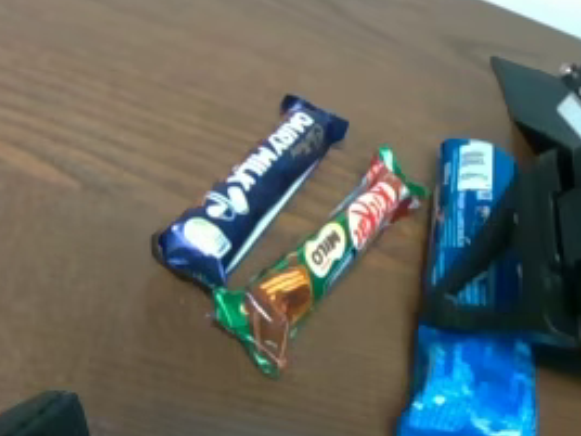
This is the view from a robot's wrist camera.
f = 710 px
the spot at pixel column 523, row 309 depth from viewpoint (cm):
23.0
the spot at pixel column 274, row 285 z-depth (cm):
27.8
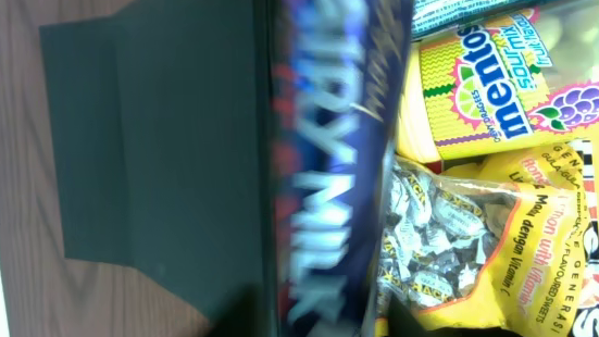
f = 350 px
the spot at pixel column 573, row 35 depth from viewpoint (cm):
12.3
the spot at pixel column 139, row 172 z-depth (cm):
27.4
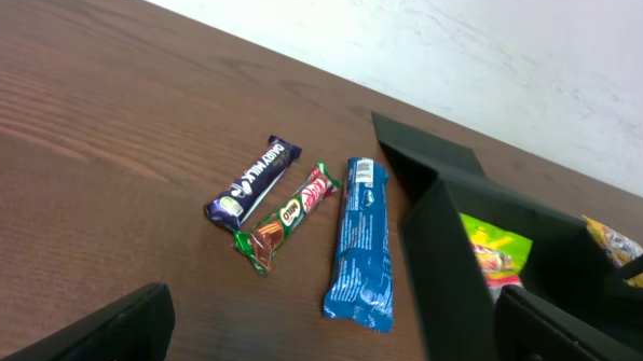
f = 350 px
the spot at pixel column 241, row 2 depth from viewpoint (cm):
54.7
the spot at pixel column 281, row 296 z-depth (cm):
26.7
